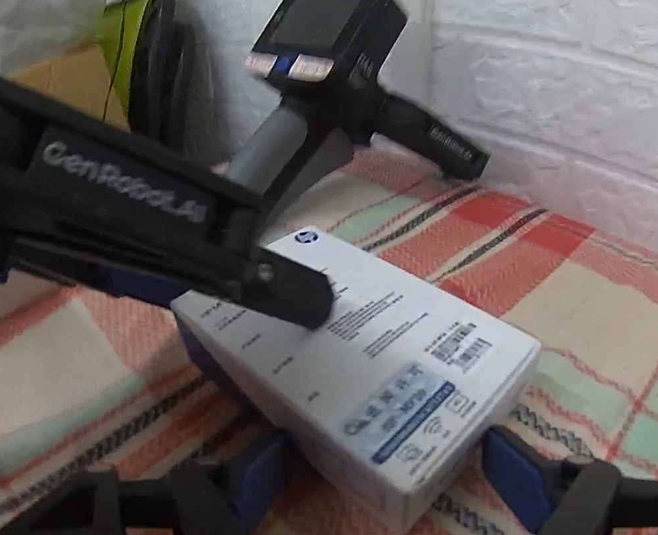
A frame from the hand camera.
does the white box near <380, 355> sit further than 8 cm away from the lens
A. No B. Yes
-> B
